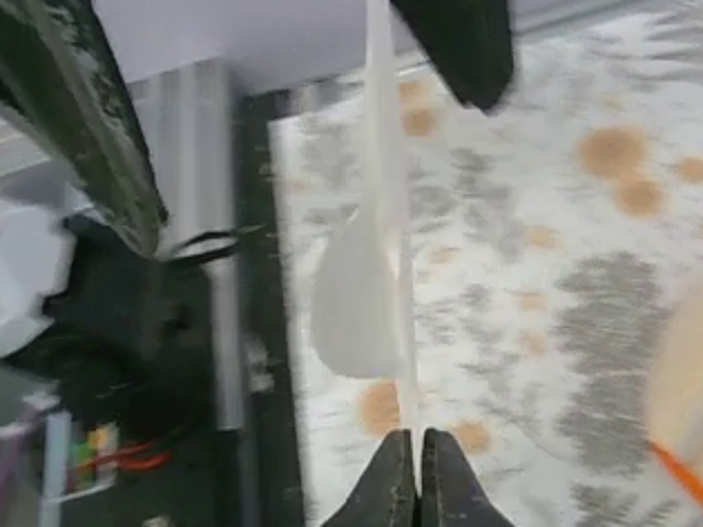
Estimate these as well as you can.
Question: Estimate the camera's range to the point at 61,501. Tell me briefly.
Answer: About 55.0 cm from the camera.

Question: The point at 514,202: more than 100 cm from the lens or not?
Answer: No

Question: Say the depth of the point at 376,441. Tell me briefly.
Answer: Roughly 50.5 cm.

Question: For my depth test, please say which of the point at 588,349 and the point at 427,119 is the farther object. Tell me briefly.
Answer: Looks like the point at 427,119.

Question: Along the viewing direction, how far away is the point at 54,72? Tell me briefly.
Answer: Maybe 13.1 cm.

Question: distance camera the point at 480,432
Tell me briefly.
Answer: 48.8 cm, roughly.

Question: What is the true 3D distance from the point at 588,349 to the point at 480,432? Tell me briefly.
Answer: Close to 7.9 cm.

